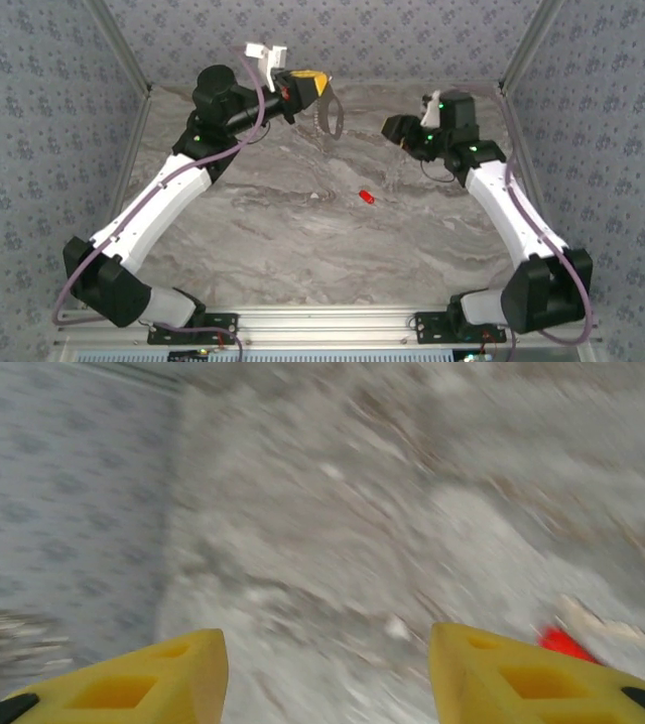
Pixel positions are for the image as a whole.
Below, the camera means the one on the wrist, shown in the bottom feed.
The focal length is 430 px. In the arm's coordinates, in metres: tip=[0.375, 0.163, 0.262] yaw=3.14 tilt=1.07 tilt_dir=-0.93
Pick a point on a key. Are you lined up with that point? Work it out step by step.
Key: at (566, 643)
Going straight down, the gripper lands at: (635, 631)
Error right in the image ~ -0.039 m
Error up in the image ~ -0.006 m
Image right, in the arm's axes = (cos(yaw), sin(yaw)) = (cos(3.14), sin(3.14)) = (-1.000, 0.002)
Image up, in the arm's axes = (-sin(yaw), cos(yaw)) = (-0.002, -1.000)
Move = error right * image right + error up * image up = -0.039 * (-1.000, 0.002) + (-0.006) * (-0.002, -1.000) = (0.039, 0.006) m
Target = tip + move = (0.375, 0.163) + (0.039, 0.006) = (0.414, 0.169) m
Length of the move = sqrt(0.039**2 + 0.006**2) = 0.039 m
Lined up (within 0.02 m)? 0.039 >= 0.02, so no
